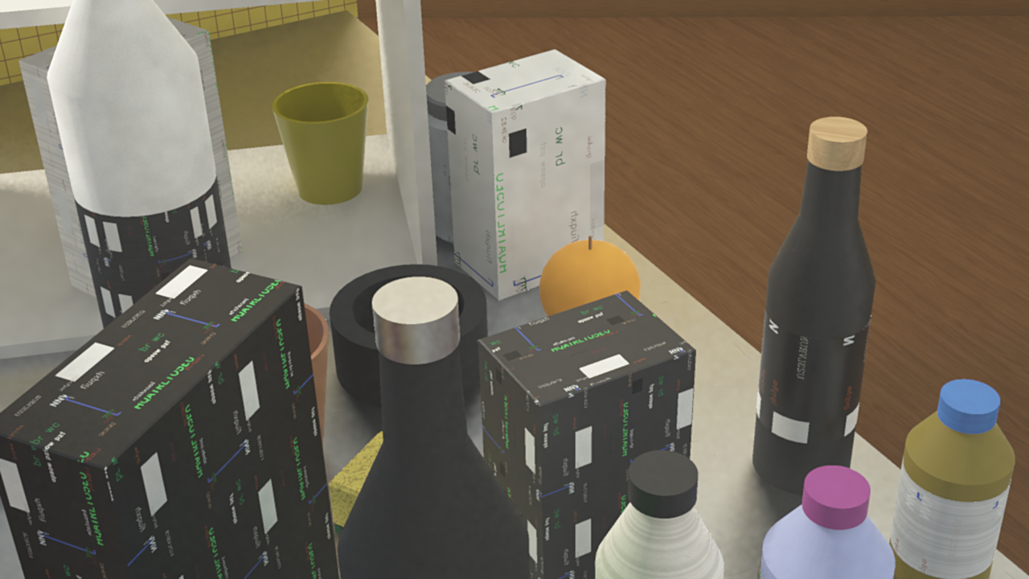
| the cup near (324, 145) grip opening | 6.5 centimeters |
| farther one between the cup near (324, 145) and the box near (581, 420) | the cup |
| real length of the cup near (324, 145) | 10.2 centimeters |
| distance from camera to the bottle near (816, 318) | 77.9 centimeters |
